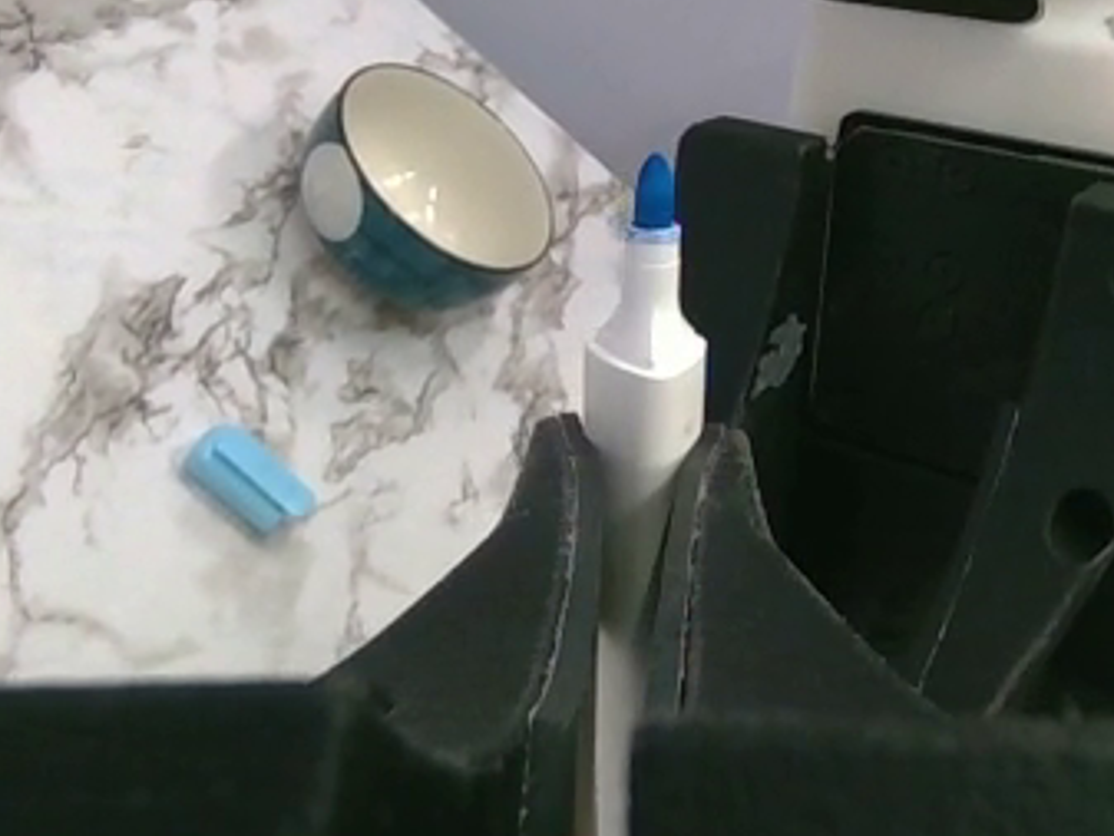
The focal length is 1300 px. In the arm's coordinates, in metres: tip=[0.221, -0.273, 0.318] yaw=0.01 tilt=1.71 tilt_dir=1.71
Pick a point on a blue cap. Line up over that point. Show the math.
Blue cap: pixel (659, 196)
Going straight down, the gripper lands: below the picture
Offset right in the picture ≈ -0.023 m
Offset up in the picture ≈ 0.000 m
Picture right, in the arm's axes = (cos(yaw), sin(yaw)) = (cos(0.01), sin(0.01)) = (1.000, 0.010)
Picture up, in the arm's axes = (-sin(yaw), cos(yaw)) = (-0.010, 1.000)
Move = offset right × picture right + offset up × picture up = -0.023 × (1.000, 0.010) + 0.000 × (-0.010, 1.000) = (-0.023, 0.000) m
New position = tip + move = (0.221, -0.273) + (-0.023, 0.000) = (0.198, -0.273) m
Length of the move = √((-0.023)² + 0.000²) = 0.023 m
Lined up before moving (within 0.02 m)? 0.023 ≥ 0.02, so no
